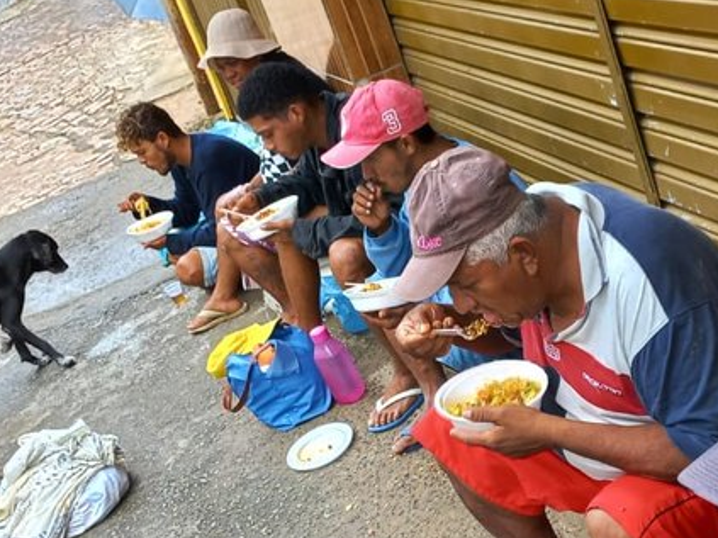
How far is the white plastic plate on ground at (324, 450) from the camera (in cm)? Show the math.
Opposite edges: (286, 464), (354, 430)
True size ≈ 29.2 cm
Size in the image = √((354 − 286)² + (464 − 430)²) = 76 px
Focal length ≈ 1310 px
Distance from the camera = focal length × true size ÷ size in the image = 1310 × 29.2 ÷ 76 = 503.3 cm
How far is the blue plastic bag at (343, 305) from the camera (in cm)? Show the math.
Opposite edges: (322, 272), (364, 333)
True size ≈ 32.1 cm
Size in the image = √((364 − 322)² + (333 − 272)²) = 74 px
Distance from the camera = focal length × true size ÷ size in the image = 1310 × 32.1 ÷ 74 = 568.3 cm
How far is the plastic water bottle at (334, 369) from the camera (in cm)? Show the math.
Opposite edges: (315, 326), (356, 403)
True size ≈ 34.4 cm
Size in the image = √((356 − 315)² + (403 − 326)²) = 87 px
Distance from the camera = focal length × true size ÷ size in the image = 1310 × 34.4 ÷ 87 = 518.0 cm
